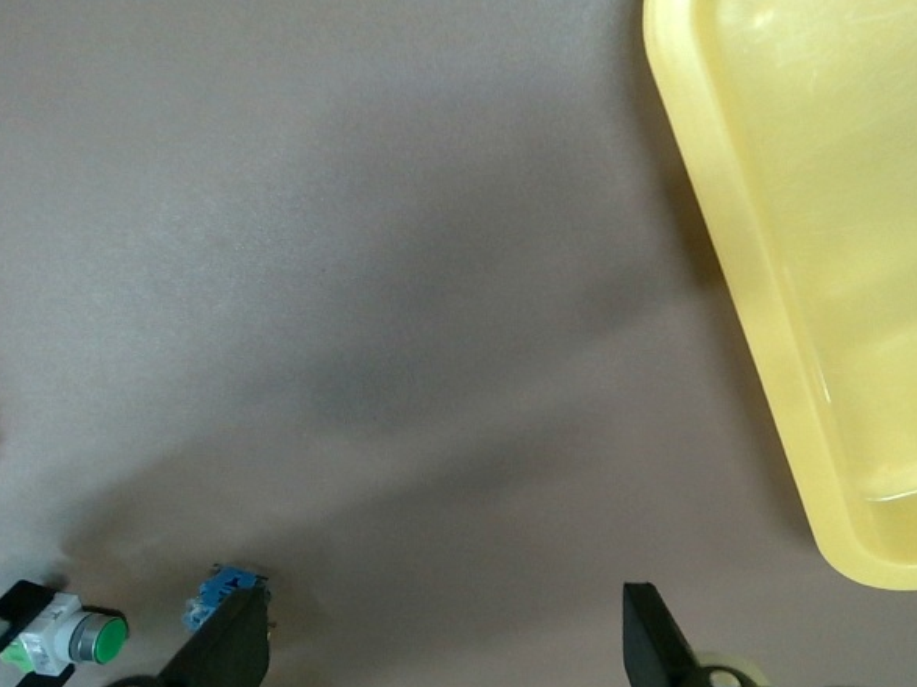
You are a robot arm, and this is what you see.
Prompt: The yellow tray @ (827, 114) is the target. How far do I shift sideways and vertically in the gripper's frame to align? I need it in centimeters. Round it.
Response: 12 centimeters right / 14 centimeters up

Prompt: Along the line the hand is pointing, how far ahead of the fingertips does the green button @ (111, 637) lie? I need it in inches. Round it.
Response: 7 inches

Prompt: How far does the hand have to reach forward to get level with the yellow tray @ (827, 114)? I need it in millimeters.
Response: 50 millimeters

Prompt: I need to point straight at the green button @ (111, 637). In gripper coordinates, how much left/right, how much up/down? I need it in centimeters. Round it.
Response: 21 centimeters left / 12 centimeters down

